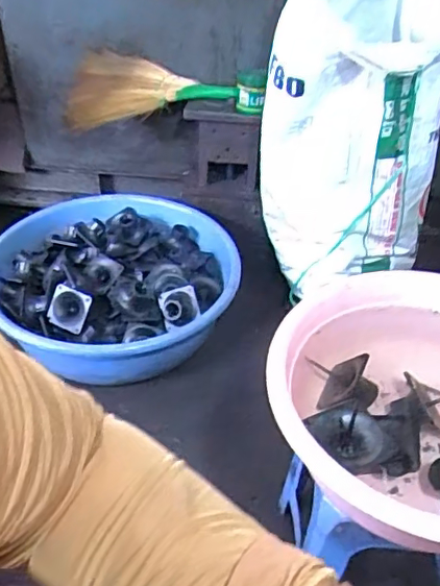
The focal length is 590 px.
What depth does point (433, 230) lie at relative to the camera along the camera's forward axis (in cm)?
202.9

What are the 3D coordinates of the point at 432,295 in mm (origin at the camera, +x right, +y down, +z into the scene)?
(327, 4, 905)

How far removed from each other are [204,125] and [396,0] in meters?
0.576

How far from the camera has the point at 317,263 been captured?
152.0 centimetres

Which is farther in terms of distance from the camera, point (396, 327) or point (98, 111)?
point (98, 111)

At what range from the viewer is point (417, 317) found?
35.99 inches

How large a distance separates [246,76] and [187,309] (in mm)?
665

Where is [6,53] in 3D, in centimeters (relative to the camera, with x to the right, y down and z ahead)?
(-66.7, -74.9, 188.5)

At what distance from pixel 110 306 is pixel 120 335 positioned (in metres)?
0.073

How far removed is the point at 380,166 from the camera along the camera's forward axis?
1.345m

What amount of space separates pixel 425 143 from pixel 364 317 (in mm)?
640

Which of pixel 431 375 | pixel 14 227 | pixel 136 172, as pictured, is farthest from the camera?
pixel 136 172

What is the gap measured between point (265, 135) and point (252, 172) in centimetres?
20.4

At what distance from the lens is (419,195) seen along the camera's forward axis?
4.831 feet

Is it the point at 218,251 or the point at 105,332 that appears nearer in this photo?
the point at 105,332

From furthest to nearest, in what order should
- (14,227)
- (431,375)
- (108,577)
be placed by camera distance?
(14,227)
(431,375)
(108,577)

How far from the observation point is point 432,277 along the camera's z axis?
905 millimetres

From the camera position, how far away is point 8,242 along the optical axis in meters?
1.613

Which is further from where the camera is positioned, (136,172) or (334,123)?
(136,172)

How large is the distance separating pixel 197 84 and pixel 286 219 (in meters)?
0.456

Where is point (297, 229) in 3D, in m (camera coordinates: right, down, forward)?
(0.208, -0.169, 1.582)

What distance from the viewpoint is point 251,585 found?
0.857 ft

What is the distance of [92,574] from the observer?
29.1 cm
